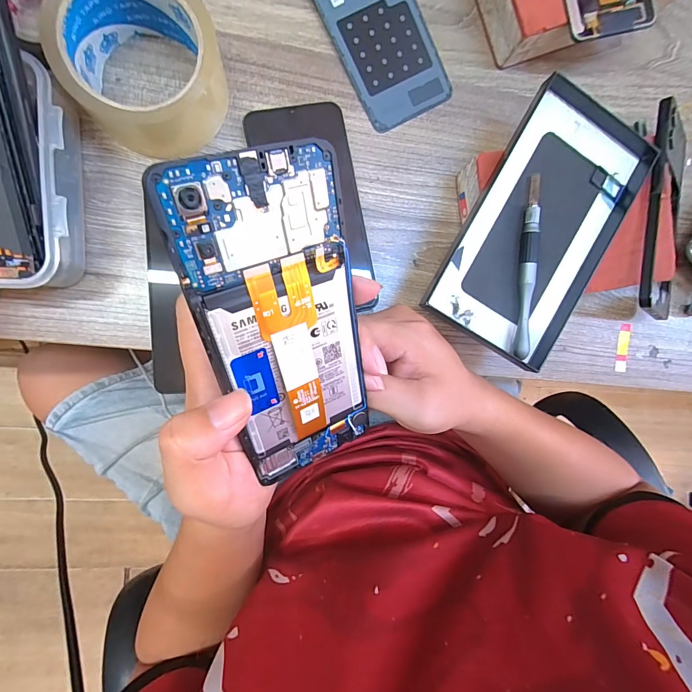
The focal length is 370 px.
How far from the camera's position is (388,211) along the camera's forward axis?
0.992ft

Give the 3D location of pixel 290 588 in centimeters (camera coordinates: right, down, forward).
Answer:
(-4.0, 17.5, 26.3)

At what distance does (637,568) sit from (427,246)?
25.7 cm

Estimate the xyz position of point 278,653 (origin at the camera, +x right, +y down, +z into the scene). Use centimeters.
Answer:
(-4.2, 18.9, 22.4)

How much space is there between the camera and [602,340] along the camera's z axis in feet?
1.109

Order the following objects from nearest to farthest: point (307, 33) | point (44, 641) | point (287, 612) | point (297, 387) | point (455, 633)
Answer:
1. point (297, 387)
2. point (455, 633)
3. point (287, 612)
4. point (307, 33)
5. point (44, 641)

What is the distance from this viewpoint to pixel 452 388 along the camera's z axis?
23.8 centimetres

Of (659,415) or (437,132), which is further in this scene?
(659,415)

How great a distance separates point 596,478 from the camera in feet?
1.092

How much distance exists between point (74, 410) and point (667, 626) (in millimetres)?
564

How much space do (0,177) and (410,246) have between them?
26.8 cm

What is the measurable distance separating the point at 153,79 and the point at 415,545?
0.401 m

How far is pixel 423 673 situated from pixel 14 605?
1327 millimetres

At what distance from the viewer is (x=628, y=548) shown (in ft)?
0.749

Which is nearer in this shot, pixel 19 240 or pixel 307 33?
pixel 19 240

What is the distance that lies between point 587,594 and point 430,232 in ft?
0.871

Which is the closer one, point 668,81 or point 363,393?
point 363,393

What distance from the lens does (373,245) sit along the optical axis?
302mm

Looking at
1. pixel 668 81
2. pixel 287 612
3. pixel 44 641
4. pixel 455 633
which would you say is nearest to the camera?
pixel 455 633

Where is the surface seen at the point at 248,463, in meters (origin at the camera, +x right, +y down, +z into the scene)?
(-0.051, 0.061, 0.190)

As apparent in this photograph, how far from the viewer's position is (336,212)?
0.162m

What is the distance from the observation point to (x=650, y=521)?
0.285m

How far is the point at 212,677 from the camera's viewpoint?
220 mm
